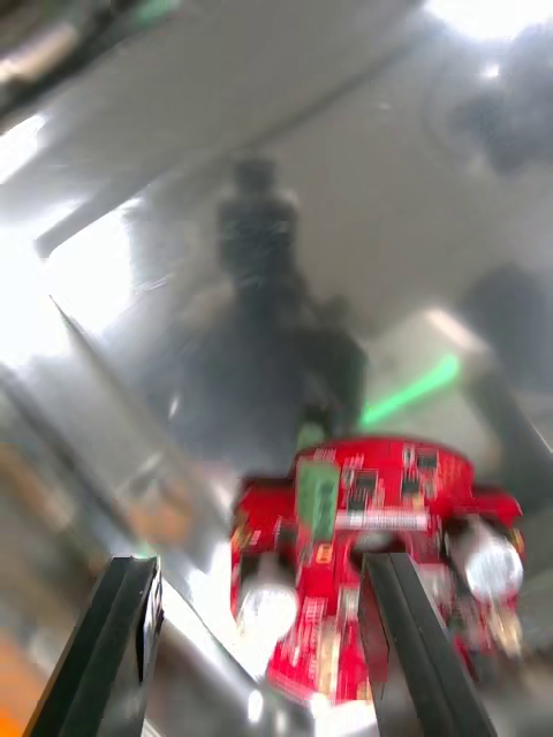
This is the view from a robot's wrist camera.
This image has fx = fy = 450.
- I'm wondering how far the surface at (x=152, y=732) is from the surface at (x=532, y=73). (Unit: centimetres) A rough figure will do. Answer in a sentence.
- They're about 24 centimetres apart.
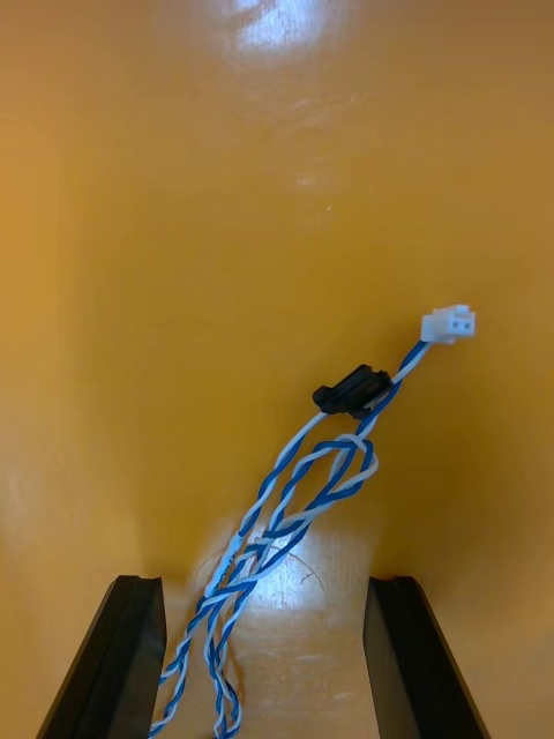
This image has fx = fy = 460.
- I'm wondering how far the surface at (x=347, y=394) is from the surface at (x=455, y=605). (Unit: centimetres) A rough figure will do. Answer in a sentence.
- They're about 6 centimetres apart.
